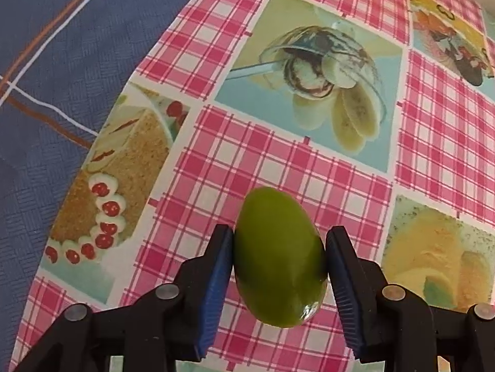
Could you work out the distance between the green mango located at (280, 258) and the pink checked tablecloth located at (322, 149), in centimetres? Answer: 9.2 centimetres
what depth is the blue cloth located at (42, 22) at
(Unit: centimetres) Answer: 16.7 centimetres
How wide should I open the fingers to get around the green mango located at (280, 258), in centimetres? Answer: 3.5 centimetres
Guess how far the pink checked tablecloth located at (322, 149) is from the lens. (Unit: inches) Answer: 7.3 inches
